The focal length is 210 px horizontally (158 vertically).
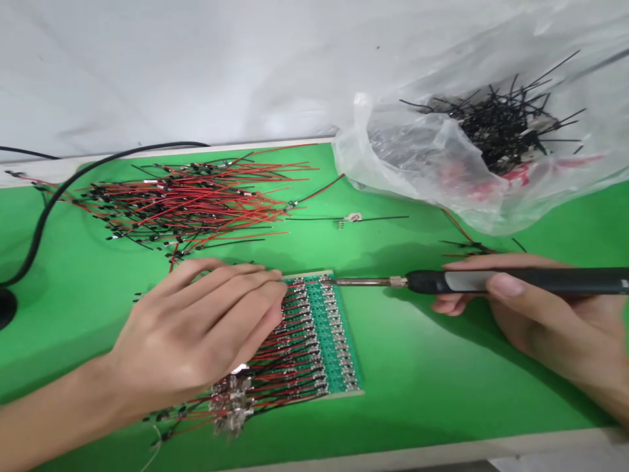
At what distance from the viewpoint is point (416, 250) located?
0.710 feet

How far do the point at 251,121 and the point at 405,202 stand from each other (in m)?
0.20

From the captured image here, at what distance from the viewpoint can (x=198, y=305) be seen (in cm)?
10.7

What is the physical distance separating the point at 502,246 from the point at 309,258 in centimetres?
18.7

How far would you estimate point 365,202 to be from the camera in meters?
0.22

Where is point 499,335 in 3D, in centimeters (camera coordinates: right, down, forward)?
(16.0, 11.6, 20.7)

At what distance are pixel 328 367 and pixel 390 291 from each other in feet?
0.32

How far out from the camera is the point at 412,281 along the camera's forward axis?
0.528 feet

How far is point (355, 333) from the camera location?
0.19 meters

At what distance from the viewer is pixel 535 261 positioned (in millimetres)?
159

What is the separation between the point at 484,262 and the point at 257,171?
21.0cm

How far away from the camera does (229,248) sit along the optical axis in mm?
189

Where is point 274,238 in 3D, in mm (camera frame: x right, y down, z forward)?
(-39, 4, 197)

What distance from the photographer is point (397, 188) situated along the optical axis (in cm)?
14.9

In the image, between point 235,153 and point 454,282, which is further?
point 235,153

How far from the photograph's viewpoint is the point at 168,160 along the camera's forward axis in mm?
197

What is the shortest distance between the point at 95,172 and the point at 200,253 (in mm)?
160

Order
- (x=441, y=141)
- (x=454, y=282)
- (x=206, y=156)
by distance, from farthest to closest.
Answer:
(x=206, y=156) > (x=441, y=141) > (x=454, y=282)

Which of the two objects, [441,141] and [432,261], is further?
[432,261]

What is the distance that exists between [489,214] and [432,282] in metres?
0.08

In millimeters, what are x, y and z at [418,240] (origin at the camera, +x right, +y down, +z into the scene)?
(99, 6, 219)

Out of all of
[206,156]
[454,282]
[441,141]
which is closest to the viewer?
[454,282]

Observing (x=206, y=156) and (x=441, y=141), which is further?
(x=206, y=156)
